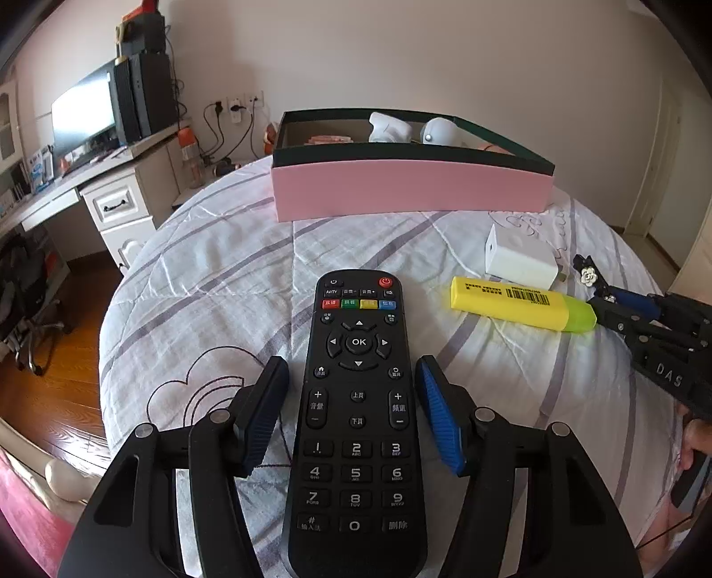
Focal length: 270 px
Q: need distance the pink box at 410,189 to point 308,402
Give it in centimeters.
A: roughly 17.6 centimeters
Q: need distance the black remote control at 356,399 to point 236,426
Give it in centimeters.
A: roughly 4.5 centimeters
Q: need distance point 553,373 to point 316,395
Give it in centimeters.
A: roughly 11.8 centimeters
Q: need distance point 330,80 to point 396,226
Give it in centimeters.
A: roughly 117.4 centimeters
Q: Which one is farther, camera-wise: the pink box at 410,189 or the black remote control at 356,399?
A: the pink box
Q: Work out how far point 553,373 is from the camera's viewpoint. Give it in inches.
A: roughly 4.2 inches
